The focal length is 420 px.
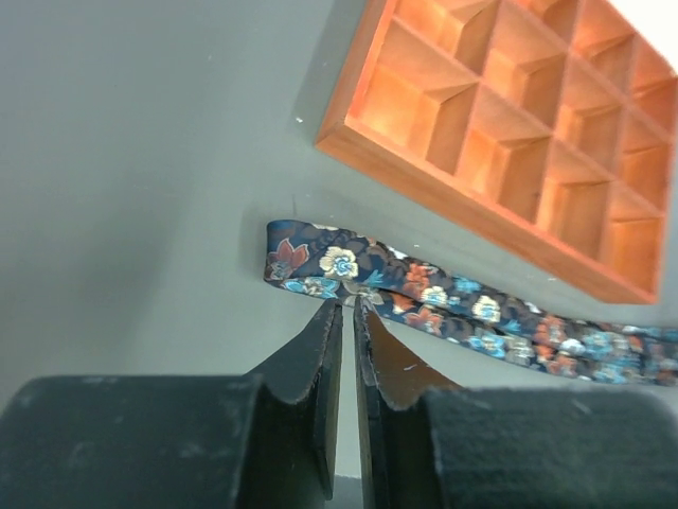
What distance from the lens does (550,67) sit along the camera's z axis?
0.37 metres

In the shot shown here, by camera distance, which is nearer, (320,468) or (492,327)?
(320,468)

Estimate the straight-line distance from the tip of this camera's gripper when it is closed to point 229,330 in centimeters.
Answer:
13.2

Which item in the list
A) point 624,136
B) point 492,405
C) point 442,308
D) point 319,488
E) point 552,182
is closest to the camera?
point 492,405

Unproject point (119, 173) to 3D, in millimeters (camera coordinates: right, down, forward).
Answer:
(-129, -47, 236)

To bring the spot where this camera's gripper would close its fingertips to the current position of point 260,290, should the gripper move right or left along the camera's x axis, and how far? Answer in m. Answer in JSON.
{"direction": "left", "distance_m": 0.055}

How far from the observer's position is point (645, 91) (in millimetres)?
451

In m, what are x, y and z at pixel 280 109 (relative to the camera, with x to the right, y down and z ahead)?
(-0.044, -0.100, 0.283)

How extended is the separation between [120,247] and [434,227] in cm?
22.5

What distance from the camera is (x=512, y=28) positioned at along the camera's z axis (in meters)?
0.35

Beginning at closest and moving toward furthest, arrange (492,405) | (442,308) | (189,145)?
(492,405) → (189,145) → (442,308)

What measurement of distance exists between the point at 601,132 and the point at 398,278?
0.27 m

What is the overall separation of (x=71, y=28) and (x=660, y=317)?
60.1 cm

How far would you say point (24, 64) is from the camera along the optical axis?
22.0cm

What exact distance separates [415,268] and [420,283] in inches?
0.45

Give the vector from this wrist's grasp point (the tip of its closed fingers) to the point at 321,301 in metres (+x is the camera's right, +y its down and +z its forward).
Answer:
(-0.017, 0.013, 0.135)

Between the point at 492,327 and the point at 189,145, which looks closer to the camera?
the point at 189,145

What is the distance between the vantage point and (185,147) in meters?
0.25

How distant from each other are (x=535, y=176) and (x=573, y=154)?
0.05 meters

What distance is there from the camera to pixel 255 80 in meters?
0.28

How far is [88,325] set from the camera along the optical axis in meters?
0.22

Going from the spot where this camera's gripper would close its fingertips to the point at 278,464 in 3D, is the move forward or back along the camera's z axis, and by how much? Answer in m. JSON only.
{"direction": "back", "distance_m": 0.095}

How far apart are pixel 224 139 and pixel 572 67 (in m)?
0.32

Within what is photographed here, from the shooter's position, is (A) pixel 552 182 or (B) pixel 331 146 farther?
(A) pixel 552 182

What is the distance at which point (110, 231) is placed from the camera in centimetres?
23.1

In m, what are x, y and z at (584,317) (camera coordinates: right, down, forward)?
(0.238, 0.062, 0.408)

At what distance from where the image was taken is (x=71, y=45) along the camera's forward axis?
23.0 centimetres
